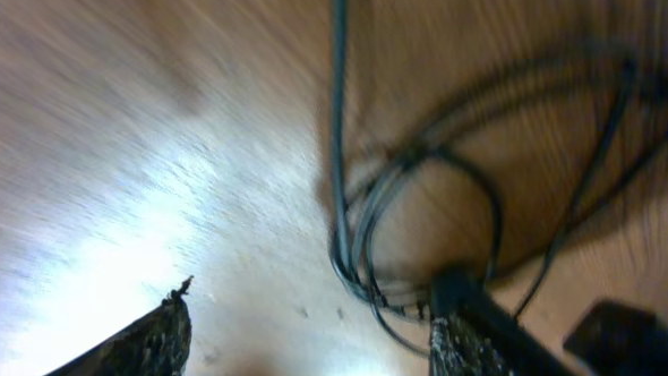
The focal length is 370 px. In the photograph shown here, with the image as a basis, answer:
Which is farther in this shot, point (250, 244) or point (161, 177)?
point (250, 244)

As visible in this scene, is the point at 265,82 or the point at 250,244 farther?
the point at 250,244

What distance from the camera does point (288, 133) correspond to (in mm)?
115

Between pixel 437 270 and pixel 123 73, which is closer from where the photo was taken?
pixel 123 73

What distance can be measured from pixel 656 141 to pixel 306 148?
0.547 ft

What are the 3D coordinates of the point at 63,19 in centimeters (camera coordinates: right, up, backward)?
(-5.9, 3.7, -7.8)

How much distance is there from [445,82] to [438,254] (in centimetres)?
10.6

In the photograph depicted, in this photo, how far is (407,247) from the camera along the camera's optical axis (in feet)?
0.60

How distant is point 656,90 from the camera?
147 millimetres

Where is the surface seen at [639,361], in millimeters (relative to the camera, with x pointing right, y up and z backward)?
(155, -88, -189)

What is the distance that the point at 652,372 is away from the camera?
0.605 ft

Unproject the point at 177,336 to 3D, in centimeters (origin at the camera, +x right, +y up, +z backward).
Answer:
(-3.9, -3.7, -8.9)

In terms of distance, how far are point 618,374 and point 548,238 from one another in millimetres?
75

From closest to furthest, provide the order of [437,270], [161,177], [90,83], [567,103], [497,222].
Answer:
[90,83], [161,177], [567,103], [497,222], [437,270]

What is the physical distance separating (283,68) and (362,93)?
2.6 centimetres

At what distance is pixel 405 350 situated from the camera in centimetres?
29.7

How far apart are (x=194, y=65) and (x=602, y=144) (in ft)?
0.56

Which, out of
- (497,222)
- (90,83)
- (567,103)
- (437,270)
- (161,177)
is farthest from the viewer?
(437,270)

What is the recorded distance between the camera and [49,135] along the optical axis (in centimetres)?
9.5

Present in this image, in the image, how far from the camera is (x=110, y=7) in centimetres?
7.9

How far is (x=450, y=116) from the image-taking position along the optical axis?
0.13m

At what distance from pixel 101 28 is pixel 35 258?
9.0cm

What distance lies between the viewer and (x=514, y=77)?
12.3cm
